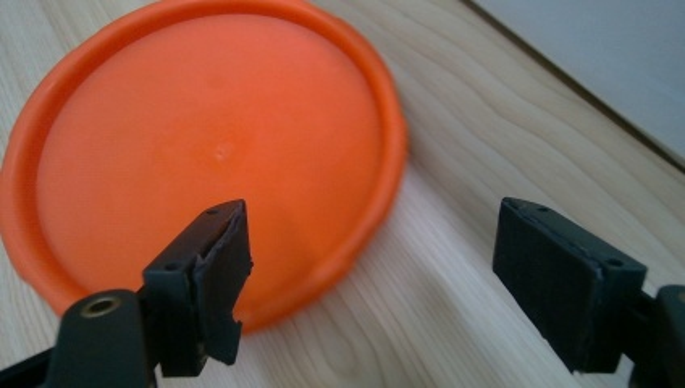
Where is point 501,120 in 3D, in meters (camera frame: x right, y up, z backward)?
(0.068, 0.031, -0.150)

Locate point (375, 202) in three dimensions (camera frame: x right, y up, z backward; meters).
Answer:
(0.011, -0.003, -0.115)

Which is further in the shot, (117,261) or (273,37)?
(273,37)

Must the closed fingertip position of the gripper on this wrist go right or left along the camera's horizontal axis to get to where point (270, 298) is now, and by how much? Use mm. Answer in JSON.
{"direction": "left", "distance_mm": 32}

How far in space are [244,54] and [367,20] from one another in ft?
0.209

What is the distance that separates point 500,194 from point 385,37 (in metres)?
0.093

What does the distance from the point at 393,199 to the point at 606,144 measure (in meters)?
0.093

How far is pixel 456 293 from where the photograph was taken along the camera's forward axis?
125mm

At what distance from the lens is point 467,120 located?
15.1cm

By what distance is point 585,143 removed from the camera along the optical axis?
144 millimetres

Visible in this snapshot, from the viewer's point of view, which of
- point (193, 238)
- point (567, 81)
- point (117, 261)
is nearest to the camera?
point (193, 238)

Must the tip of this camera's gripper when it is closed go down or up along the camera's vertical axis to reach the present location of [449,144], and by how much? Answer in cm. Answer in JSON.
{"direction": "up", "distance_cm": 2.7}

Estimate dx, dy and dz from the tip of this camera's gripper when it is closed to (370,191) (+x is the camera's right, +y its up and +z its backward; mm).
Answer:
(1, 7, -7)

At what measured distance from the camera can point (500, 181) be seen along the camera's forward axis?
139 mm

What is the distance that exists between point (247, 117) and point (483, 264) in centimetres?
11.0

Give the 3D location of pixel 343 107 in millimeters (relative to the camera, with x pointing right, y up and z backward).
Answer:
(1, 35, -145)

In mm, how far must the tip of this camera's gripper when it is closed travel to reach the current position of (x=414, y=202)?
32

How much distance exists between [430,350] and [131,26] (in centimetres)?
19.2

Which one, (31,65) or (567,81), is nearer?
(567,81)

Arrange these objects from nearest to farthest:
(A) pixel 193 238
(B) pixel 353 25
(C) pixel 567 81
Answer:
(A) pixel 193 238 < (C) pixel 567 81 < (B) pixel 353 25

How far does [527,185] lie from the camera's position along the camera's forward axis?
138 millimetres

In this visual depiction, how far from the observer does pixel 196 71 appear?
0.162 metres

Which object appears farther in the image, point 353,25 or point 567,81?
point 353,25

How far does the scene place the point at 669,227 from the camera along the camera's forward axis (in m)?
0.129

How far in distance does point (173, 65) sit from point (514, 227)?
0.159 m

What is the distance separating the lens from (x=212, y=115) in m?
0.150

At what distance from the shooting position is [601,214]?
132mm
